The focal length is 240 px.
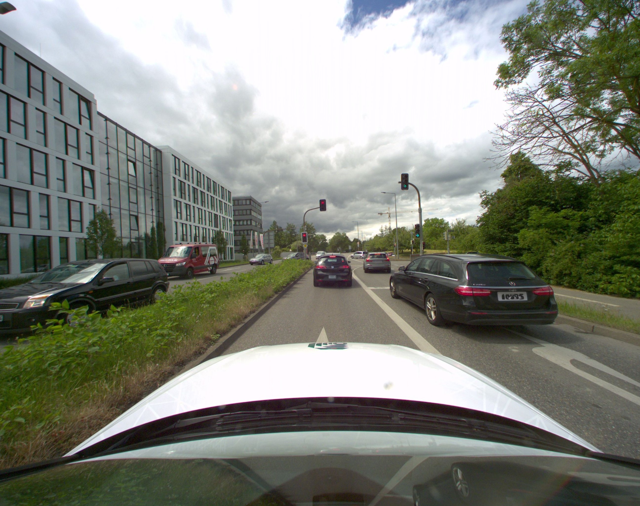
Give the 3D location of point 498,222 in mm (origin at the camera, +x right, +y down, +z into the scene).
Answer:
(11010, -1808, 15122)

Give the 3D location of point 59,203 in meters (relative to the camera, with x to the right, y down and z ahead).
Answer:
(-23.75, -4.22, 21.44)

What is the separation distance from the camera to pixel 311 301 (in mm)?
7436

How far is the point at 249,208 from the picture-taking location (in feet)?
261

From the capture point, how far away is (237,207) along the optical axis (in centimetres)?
7937

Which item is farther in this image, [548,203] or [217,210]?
[217,210]

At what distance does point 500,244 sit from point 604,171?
6.08 m

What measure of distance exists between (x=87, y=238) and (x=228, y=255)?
34713 millimetres

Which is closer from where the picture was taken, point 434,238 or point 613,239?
point 613,239

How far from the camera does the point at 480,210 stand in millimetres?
18091

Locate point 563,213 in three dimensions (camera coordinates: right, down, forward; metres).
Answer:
(12.24, -1.95, 12.25)

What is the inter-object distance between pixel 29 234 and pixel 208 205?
31077 millimetres

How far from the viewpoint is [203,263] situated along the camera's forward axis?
56.1 ft

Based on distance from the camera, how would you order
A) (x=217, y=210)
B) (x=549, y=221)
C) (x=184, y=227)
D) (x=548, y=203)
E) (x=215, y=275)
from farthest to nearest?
(x=217, y=210)
(x=184, y=227)
(x=215, y=275)
(x=548, y=203)
(x=549, y=221)

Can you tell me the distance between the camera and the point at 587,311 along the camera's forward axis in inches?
200

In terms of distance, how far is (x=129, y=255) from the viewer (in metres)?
30.1

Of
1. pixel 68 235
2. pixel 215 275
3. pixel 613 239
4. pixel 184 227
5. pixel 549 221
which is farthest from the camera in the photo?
pixel 184 227

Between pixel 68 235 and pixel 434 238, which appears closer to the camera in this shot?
pixel 68 235

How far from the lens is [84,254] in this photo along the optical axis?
23.5 metres

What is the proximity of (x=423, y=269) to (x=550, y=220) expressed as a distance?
382 inches

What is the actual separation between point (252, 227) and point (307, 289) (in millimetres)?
74439

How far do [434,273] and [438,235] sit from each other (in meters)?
68.6

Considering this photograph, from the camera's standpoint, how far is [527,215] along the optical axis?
13365 mm
